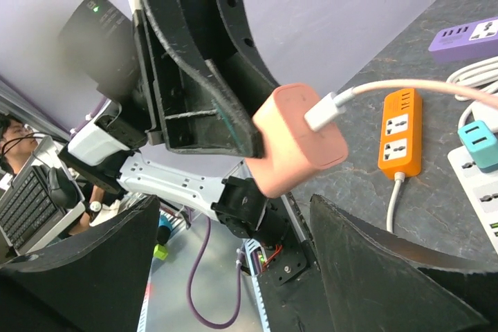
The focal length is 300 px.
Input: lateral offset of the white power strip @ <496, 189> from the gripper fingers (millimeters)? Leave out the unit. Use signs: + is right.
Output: 279
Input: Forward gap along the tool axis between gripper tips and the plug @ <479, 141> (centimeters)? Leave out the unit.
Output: 14.0
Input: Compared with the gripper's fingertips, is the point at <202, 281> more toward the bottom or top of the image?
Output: Bottom
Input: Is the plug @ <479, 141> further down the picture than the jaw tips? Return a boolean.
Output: False
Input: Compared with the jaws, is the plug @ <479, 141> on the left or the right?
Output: right
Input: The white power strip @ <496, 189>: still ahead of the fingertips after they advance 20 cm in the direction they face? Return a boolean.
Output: False
